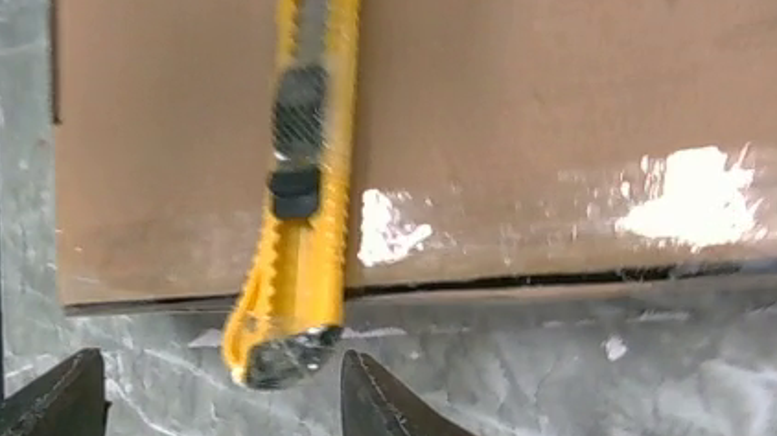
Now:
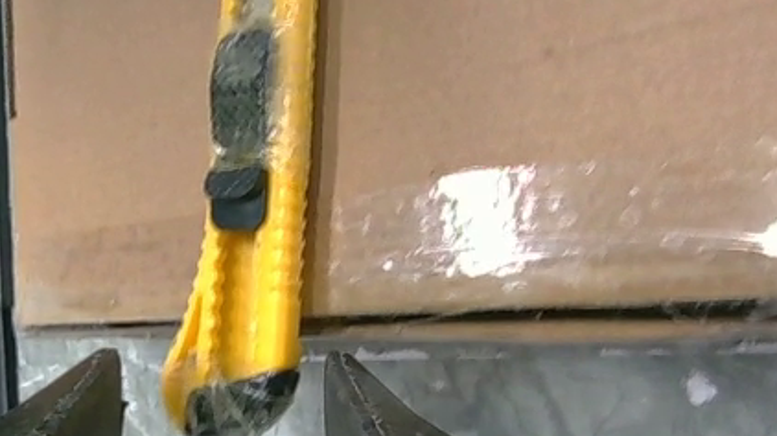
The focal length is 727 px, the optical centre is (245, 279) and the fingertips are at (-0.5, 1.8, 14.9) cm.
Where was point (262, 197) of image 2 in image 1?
[316, 193]
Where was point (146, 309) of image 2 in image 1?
[195, 287]
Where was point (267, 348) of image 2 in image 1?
[320, 308]
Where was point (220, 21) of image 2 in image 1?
[277, 56]
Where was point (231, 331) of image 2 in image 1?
[285, 298]
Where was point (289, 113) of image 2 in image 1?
[338, 129]
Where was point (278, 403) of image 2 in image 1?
[326, 351]
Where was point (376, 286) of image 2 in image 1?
[404, 261]
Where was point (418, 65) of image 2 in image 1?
[437, 99]
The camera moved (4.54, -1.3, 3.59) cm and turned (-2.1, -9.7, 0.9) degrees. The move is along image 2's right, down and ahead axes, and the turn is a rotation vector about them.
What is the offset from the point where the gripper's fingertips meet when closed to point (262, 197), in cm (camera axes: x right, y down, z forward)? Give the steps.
Same point in image 1: (316, 193)
Lens distortion: small
Without the rotation = (316, 193) rotated by (2.1, 9.7, -0.9) degrees = (443, 160)
Disparity in x = 443 - 262 = 181 px
Pixels from centre = 443 - 245 = 198 px
Depth = (focal length * move right - pixels from centre * move ahead) / disparity = (727 * 4.54 - 198 * 3.59) / 181 = (3300.58 - 710.82) / 181 = 2589.76 / 181 = 14.3 cm
Right of the camera = (x - centre x) * depth / focal length = (262 - 245) * 14.3 / 727 = 0.3 cm
Down from the camera = (y - centre y) * depth / focal length = (197 - 279) * 14.3 / 727 = -1.6 cm
Offset = (right, down, depth) - fingertips = (0.3, -1.6, 14.3) - (-0.5, 1.8, 14.9) = (0.8, -3.4, -0.6) cm
Would the fingertips close on that exact spot? no
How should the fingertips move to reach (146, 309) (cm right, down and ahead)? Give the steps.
Same point in image 1: (195, 287)
Lens distortion: small
Without the rotation = (195, 287) rotated by (2.1, 9.7, -0.9) degrees = (318, 260)
Disparity in x = 318 - 146 = 172 px
Pixels from centre = 318 - 245 = 73 px
Depth = (focal length * move right - pixels from centre * move ahead) / disparity = (727 * 4.54 - 73 * 3.59) / 172 = (3300.58 - 262.07) / 172 = 3038.51 / 172 = 17.7 cm
Right of the camera = (x - centre x) * depth / focal length = (146 - 245) * 17.7 / 727 = -2.4 cm
Down from the camera = (y - centre y) * depth / focal length = (309 - 279) * 17.7 / 727 = 0.7 cm
Offset = (right, down, depth) - fingertips = (-2.4, 0.7, 17.7) - (-0.5, 1.8, 14.9) = (-1.9, -1.1, 2.8) cm
Would the fingertips close on that exact spot? no
